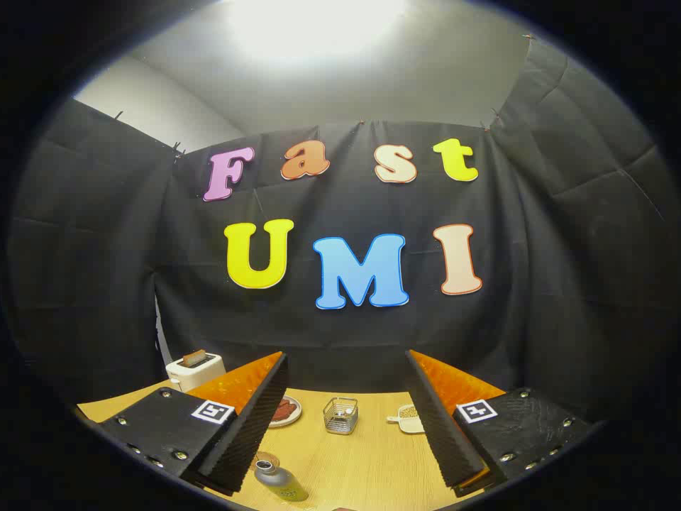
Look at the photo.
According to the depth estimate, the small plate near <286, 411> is 49.4 cm from the camera.
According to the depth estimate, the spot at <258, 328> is 84.6 cm from the camera.
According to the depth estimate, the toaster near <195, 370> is 51.7 cm from the camera.
